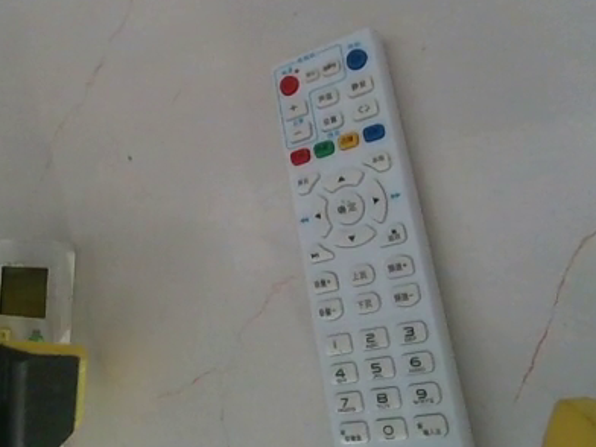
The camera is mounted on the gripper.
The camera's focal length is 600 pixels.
Give the distance from the end effector fingertips to the small display. Give it in centimetres. Just the number. 25.9
Determine, in the wrist camera frame, whether the TCP must shift up or down to point straight at the white remote control located at (400, 427). down
In the left-right direction, how far is the white remote control located at (400, 427) from the fingers? Give it in centimetres. Just the number. Positive means right. 5.3
How far must you still advance to be level with the white remote control located at (400, 427)? Give it in centimetres. Just the number. 8.1
